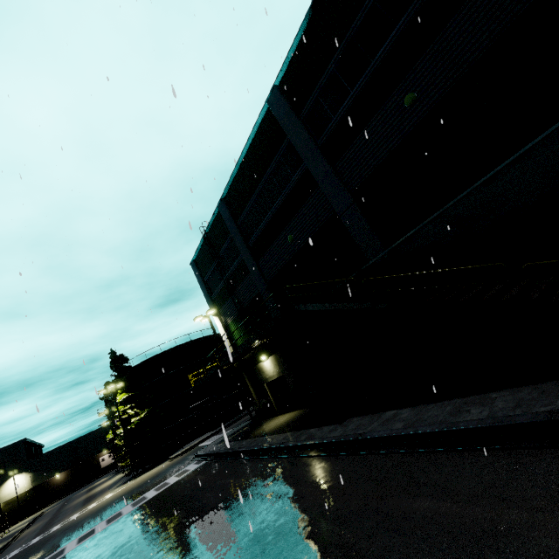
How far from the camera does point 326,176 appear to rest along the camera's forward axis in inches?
496

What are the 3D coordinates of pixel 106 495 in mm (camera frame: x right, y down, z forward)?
(-18038, 22490, 29078)

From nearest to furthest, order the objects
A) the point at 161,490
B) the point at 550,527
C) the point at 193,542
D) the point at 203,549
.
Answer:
the point at 550,527 → the point at 203,549 → the point at 193,542 → the point at 161,490

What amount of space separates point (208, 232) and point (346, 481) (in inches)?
765

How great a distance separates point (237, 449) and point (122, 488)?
20612mm

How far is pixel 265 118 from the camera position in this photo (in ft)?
49.4

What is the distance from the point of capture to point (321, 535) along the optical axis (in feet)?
18.1

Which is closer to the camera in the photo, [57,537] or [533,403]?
[533,403]

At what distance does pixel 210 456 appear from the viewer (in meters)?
19.5

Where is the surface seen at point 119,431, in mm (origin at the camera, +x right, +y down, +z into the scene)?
(-26862, 25544, 46844)

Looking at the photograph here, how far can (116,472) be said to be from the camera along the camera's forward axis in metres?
54.4

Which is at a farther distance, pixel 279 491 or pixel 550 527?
pixel 279 491

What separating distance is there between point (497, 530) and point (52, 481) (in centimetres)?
9695

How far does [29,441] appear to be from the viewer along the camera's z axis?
222ft

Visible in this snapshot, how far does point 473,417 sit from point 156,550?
405 inches

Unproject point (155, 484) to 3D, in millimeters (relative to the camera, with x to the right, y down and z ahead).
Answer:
(-9226, 15183, 20719)

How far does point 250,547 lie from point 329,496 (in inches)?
83.1

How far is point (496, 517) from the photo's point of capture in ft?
13.0

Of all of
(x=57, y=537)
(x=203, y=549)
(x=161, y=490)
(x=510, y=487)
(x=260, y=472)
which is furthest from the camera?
(x=57, y=537)

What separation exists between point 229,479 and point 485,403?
428 inches

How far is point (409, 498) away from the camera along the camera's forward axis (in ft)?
17.3

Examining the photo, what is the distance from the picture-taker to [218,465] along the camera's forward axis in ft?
52.1
